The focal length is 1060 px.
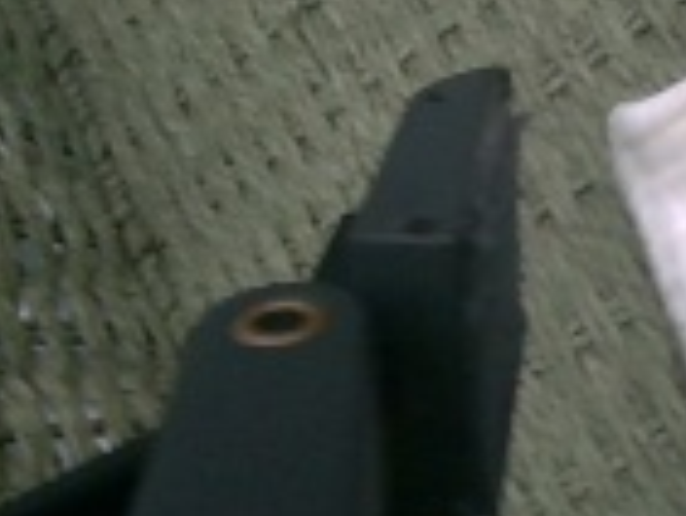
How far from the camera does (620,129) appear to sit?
18.2cm

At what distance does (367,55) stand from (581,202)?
0.060m

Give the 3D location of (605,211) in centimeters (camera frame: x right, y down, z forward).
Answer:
(5.1, -0.9, 20.3)

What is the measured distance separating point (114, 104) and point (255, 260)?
56 mm

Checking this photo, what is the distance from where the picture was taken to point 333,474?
6.4 centimetres

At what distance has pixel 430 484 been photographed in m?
0.085

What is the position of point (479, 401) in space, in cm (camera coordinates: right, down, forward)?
(1.1, 1.1, 8.4)

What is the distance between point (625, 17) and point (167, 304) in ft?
0.391

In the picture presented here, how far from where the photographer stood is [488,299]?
0.087 metres

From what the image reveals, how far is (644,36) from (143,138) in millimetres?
120

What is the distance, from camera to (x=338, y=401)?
2.76 inches

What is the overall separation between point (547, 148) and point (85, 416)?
3.92 inches

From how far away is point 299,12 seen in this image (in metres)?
0.244

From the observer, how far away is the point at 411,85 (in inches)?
8.98

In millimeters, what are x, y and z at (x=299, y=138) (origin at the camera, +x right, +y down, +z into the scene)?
(-9, -26, 241)

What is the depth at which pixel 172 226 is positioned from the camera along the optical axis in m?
0.255

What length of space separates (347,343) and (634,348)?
134 mm

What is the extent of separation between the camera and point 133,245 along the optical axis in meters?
0.256
